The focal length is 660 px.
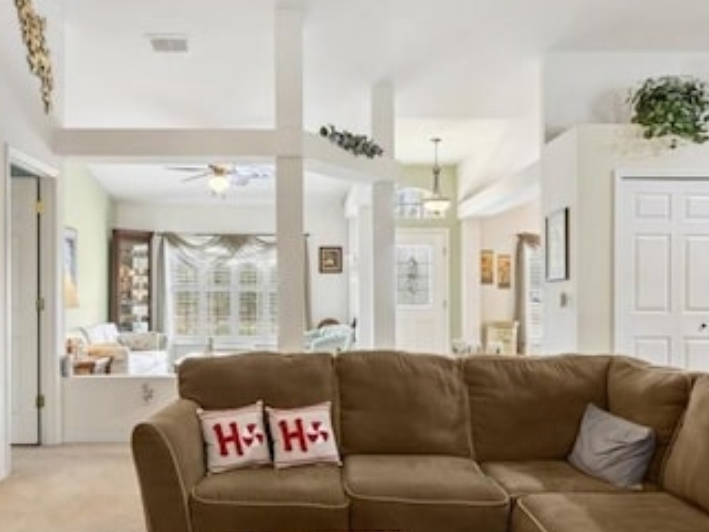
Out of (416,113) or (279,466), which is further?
(416,113)

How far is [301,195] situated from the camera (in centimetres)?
524

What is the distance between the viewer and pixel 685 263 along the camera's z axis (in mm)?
5421

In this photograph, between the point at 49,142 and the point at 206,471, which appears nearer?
the point at 206,471

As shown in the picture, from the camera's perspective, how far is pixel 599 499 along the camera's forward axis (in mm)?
2365

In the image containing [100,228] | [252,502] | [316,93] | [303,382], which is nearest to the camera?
[252,502]

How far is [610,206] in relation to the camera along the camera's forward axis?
539 cm

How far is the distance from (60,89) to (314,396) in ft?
12.4

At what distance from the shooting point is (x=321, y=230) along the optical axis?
10.3m

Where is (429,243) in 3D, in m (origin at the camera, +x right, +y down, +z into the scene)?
(1.10, -0.31, 9.92)

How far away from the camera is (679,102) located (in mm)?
5196

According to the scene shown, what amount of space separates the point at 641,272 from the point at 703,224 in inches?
24.9

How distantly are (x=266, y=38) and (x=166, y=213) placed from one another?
4.87m

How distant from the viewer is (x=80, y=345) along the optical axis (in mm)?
6044

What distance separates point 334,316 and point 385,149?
173 inches

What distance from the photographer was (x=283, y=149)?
5149mm

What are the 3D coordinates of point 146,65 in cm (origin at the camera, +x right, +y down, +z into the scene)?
(-194, -186, 618)

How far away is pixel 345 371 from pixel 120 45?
4143 millimetres

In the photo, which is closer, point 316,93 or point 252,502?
point 252,502

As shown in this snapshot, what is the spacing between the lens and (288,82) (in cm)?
522

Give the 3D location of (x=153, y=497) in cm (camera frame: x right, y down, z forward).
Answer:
(-74, 85, 237)

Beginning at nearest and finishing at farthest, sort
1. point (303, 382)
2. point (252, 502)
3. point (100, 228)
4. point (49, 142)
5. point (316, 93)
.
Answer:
point (252, 502)
point (303, 382)
point (49, 142)
point (316, 93)
point (100, 228)

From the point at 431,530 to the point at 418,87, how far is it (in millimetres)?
5090
